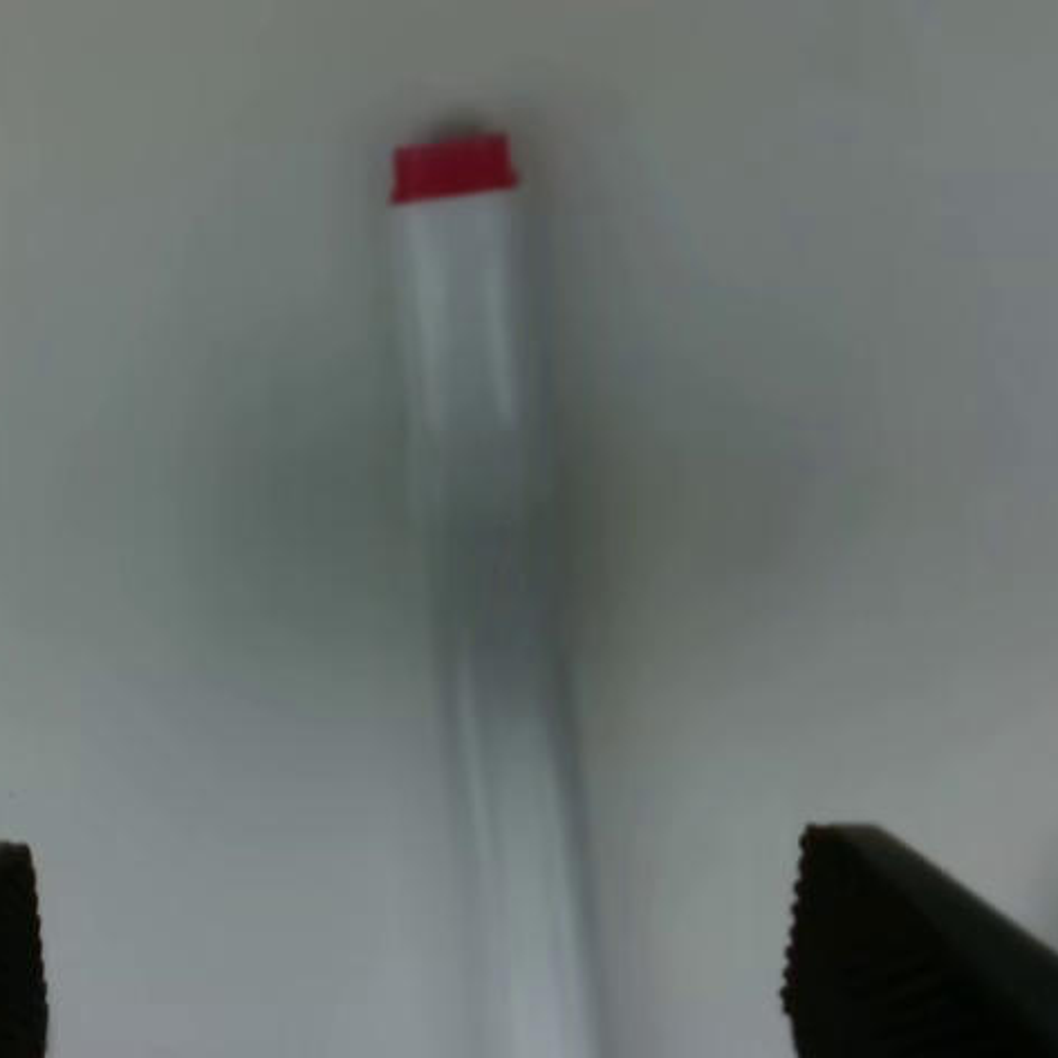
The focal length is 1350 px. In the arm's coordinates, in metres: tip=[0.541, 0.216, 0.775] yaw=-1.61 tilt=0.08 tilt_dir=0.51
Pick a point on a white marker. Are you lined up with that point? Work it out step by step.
White marker: pixel (485, 626)
Going straight down, the gripper lands at: (418, 664)
Offset right in the picture ≈ 0.008 m
Offset up in the picture ≈ 0.005 m
Picture right, in the arm's axes = (cos(yaw), sin(yaw)) = (cos(-1.61), sin(-1.61)) = (-0.039, -0.999)
Picture up, in the arm's axes = (-sin(yaw), cos(yaw)) = (0.999, -0.039)
Move = offset right × picture right + offset up × picture up = 0.008 × (-0.039, -0.999) + 0.005 × (0.999, -0.039) = (0.005, -0.008) m
Target = tip + move = (0.541, 0.216) + (0.005, -0.008) = (0.546, 0.208) m
Distance to move = √(0.005² + (-0.008)²) = 0.009 m
Lined up (within 0.02 m)? 0.009 < 0.02, so yes
